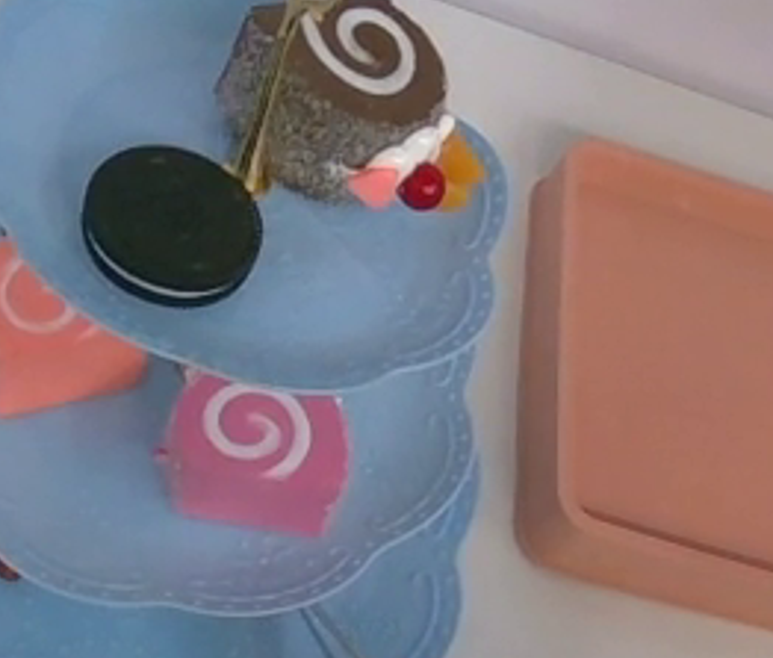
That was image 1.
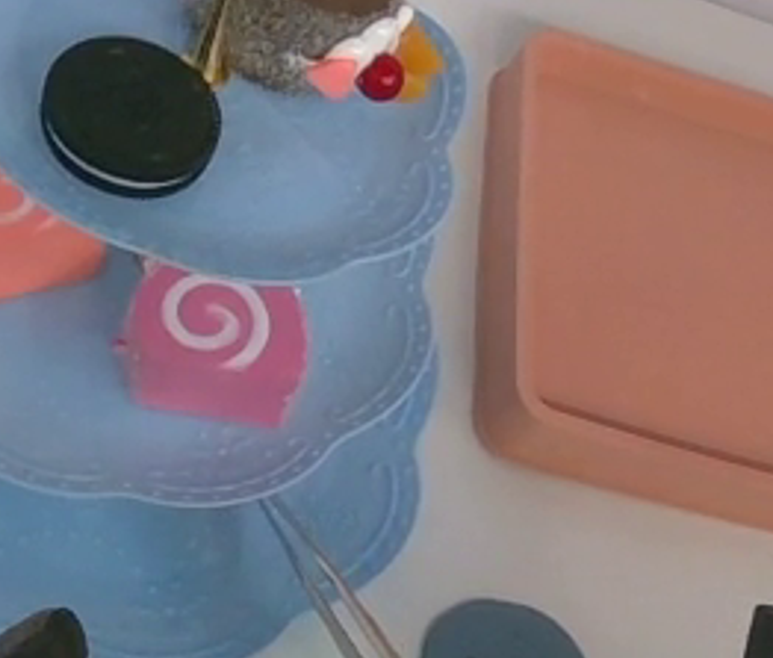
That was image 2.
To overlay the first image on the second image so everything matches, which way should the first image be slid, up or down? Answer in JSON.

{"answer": "up"}

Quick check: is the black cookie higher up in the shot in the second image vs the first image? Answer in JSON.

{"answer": "yes"}

